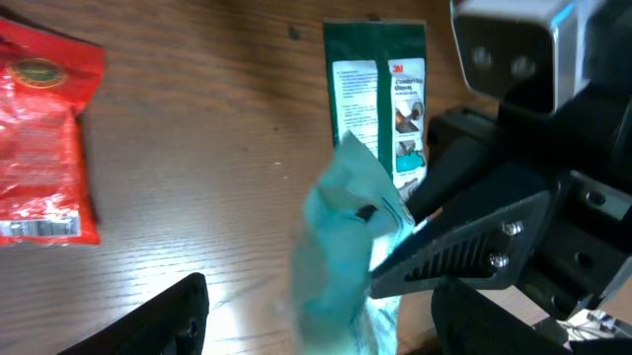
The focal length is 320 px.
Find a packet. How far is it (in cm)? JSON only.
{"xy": [51, 64], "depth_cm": 21.9}
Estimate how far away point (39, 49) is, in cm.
22.0
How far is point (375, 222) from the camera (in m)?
0.113
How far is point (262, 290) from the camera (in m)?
0.358
